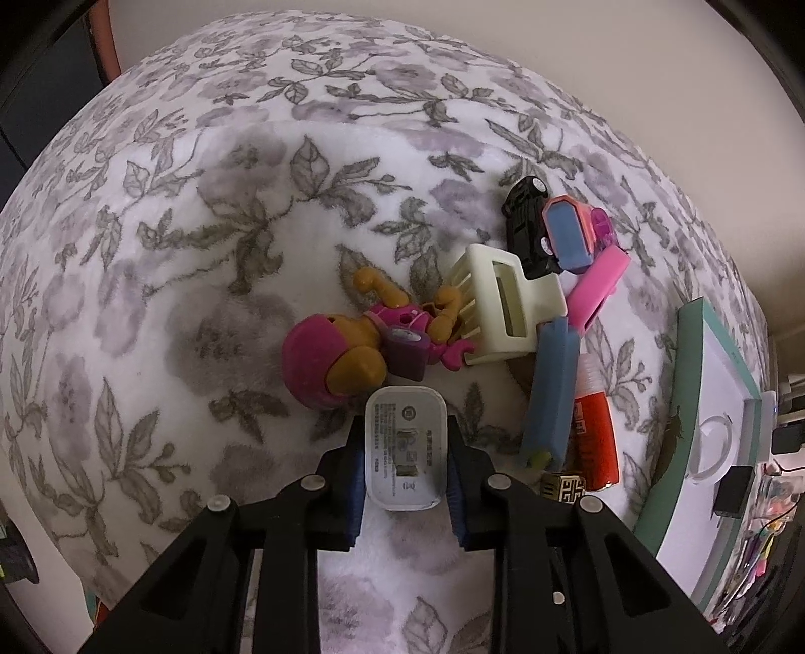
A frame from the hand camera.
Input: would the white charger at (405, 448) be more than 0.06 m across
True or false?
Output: false
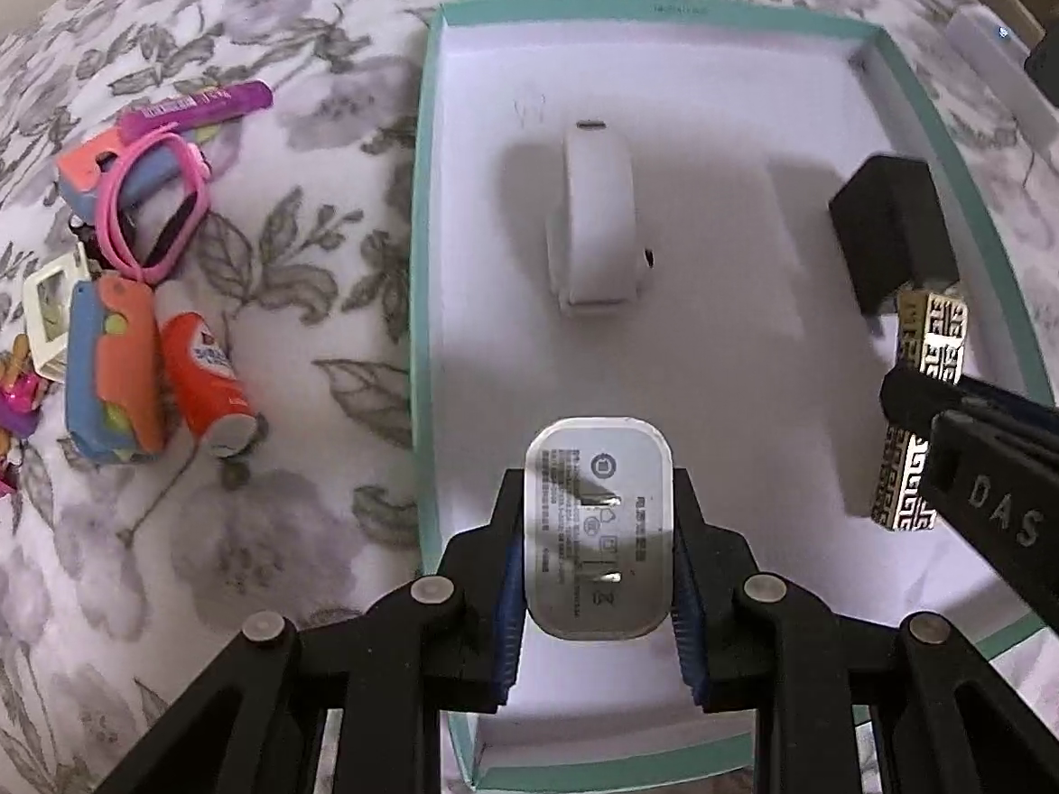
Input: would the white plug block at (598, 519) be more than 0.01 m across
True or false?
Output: true
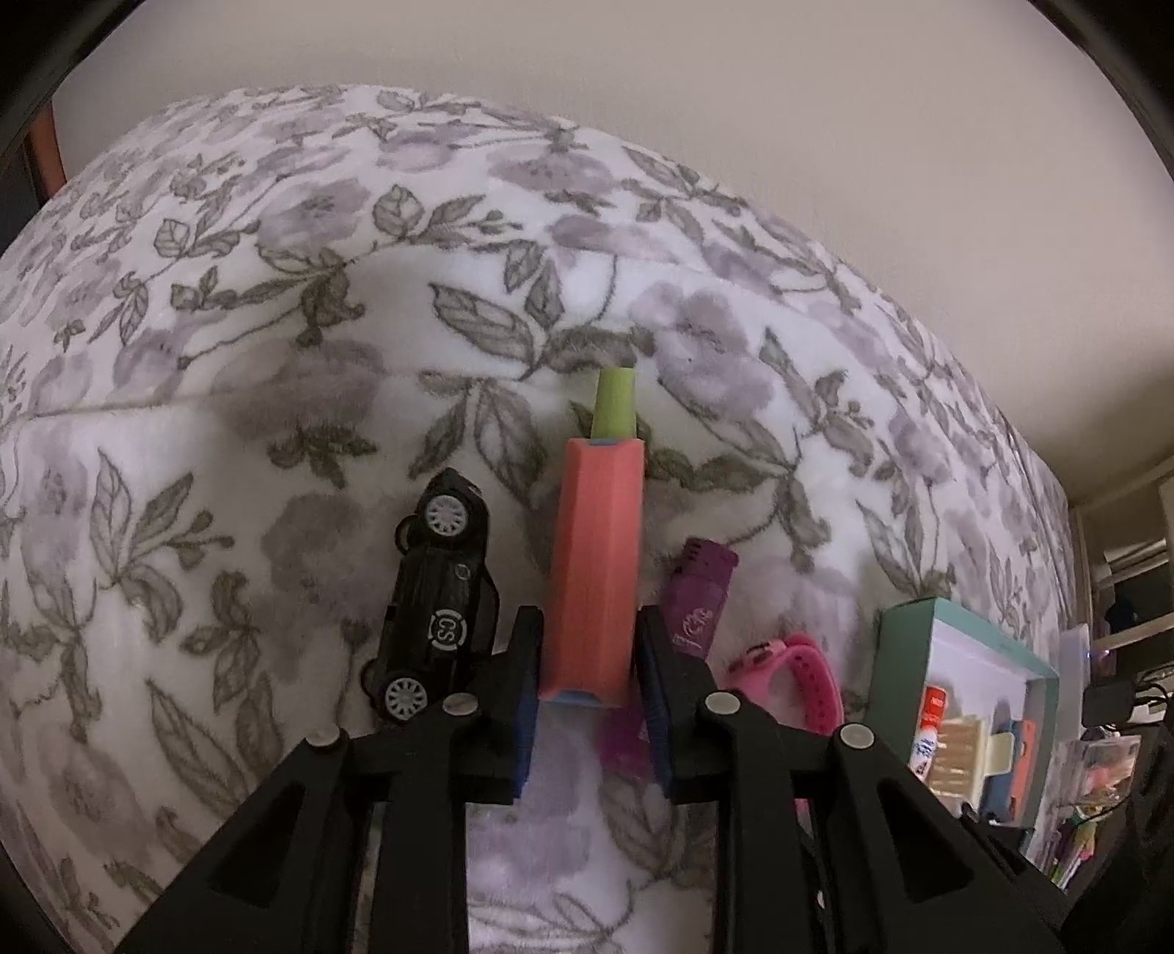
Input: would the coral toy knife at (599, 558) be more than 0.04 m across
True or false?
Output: false
